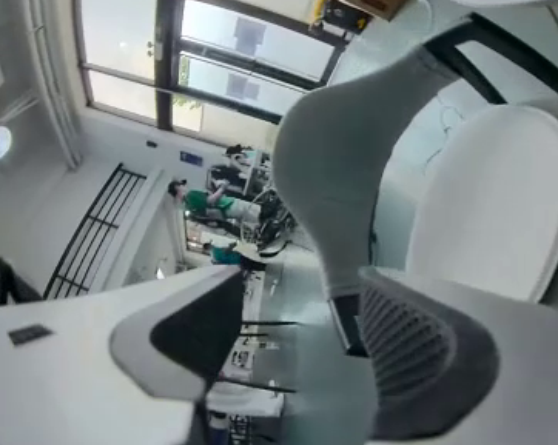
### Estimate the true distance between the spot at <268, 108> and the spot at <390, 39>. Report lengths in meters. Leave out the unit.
2.35

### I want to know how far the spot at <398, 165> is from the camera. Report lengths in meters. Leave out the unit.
1.22

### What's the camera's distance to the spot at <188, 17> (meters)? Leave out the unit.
2.29

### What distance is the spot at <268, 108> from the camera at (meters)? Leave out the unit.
3.43

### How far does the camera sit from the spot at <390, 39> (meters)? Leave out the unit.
1.39

